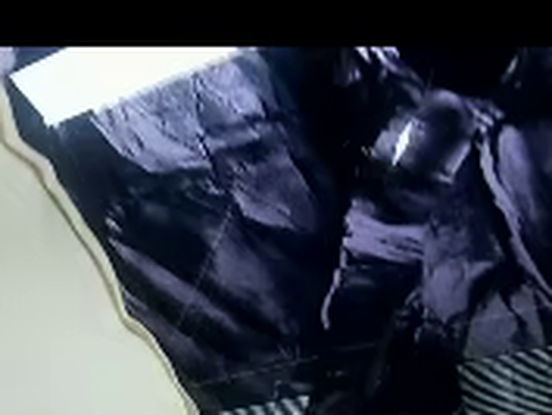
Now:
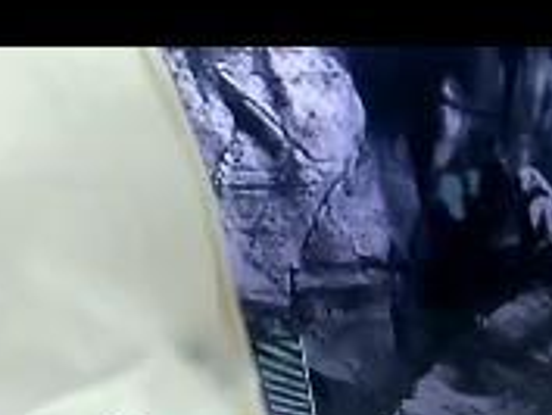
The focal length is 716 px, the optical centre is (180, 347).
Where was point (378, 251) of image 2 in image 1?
[255, 108]
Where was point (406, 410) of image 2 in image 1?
[350, 248]
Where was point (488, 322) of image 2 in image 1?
[375, 153]
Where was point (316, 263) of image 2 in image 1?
[214, 128]
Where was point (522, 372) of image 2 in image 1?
[434, 196]
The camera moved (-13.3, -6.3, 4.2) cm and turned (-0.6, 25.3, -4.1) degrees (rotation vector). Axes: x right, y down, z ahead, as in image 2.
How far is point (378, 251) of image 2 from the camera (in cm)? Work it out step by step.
Same point in image 1: (255, 108)
Lens distortion: small
Without the rotation = (255, 108) rotated by (0.6, -25.3, 4.1) degrees = (-52, 82)
Shift in x = -52 − 378 = -430 px
Pixels from centre = -52 − 180 = -232 px
Depth = (focal length × move right − pixels from centre × move ahead) / shift = (716 × (-13.3) − (-232) × 4.2) / (-430) = (-9522.8 − (-974.4)) / (-430) = -8548.4 / (-430) = 19.9 cm
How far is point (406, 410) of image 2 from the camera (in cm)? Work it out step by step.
Same point in image 1: (350, 248)
Lens distortion: small
Without the rotation = (350, 248) rotated by (0.6, -25.3, 4.1) degrees = (36, 242)
Shift in x = 36 − 406 = -370 px
Pixels from centre = 36 − 180 = -144 px
Depth = (focal length × move right − pixels from centre × move ahead) / shift = (716 × (-13.3) − (-144) × 4.2) / (-370) = (-9522.8 − (-604.8)) / (-370) = -8918 / (-370) = 24.1 cm
